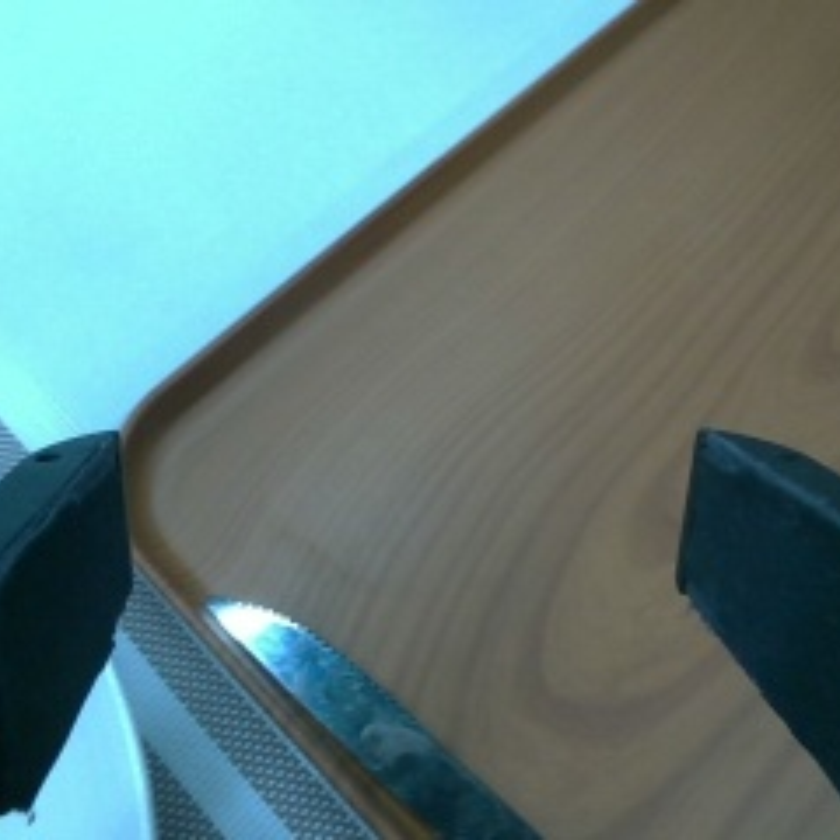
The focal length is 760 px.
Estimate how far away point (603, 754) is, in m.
0.164
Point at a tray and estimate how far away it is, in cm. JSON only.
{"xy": [750, 239], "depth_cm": 22.9}
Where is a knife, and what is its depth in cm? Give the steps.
Pixel: (358, 712)
Endpoints: (346, 746), (389, 700)
Apparent size = √((389 - 346)² + (746 - 700)²) = 63 px
Actual size ≈ 1.3 cm
Distance = focal length × actual size / apparent size = 760 × 1.3 / 63 = 15.7 cm
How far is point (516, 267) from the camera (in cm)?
22.7
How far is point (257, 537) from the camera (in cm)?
19.1
